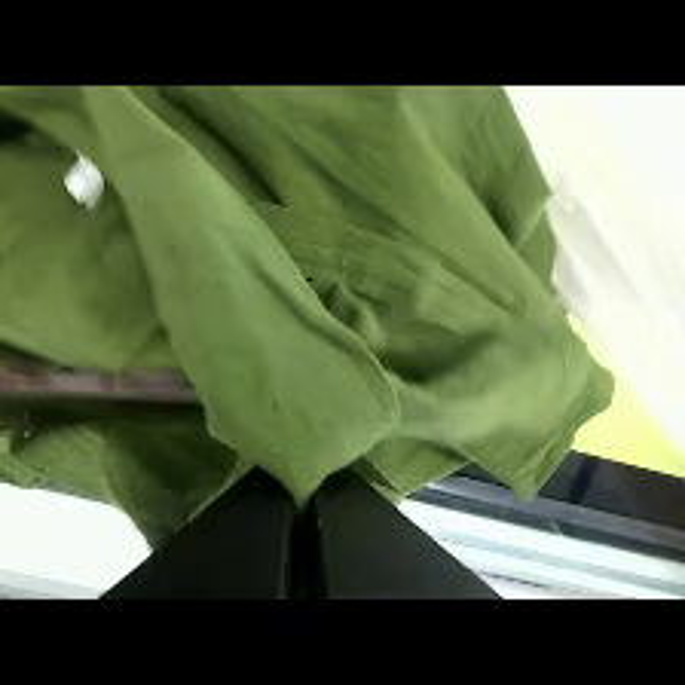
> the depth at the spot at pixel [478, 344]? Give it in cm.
Roughly 35.5 cm from the viewpoint.
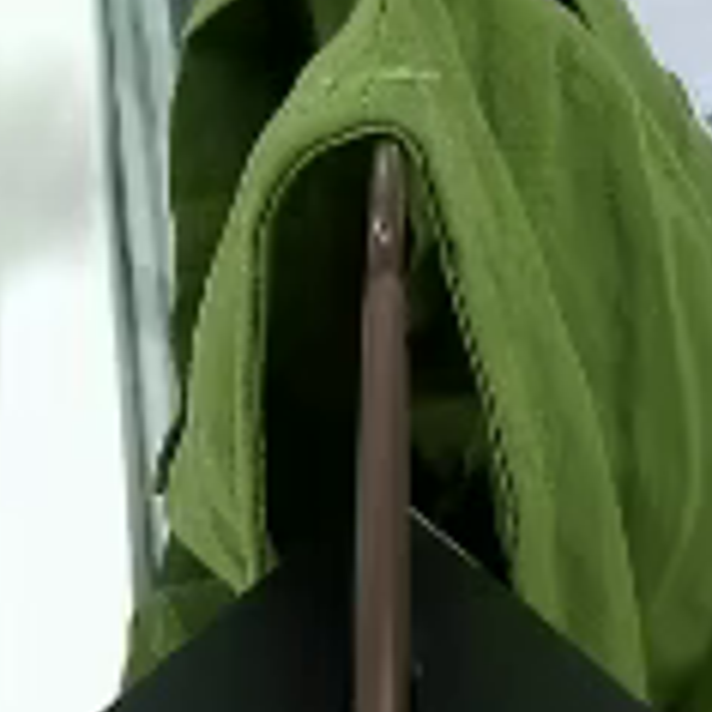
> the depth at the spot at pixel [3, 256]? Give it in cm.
Roughly 73.9 cm from the viewpoint.
